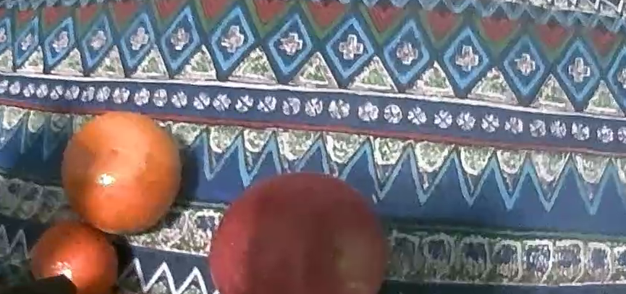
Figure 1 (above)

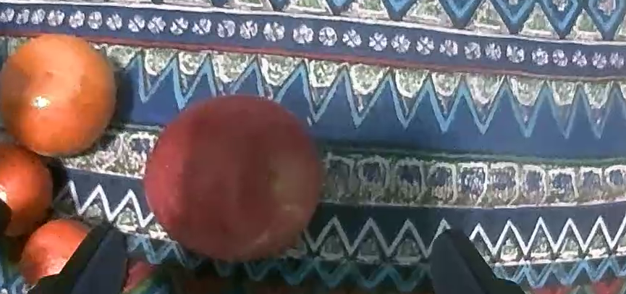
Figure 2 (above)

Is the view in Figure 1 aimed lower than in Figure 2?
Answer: no
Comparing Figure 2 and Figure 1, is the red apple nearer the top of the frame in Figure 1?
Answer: no
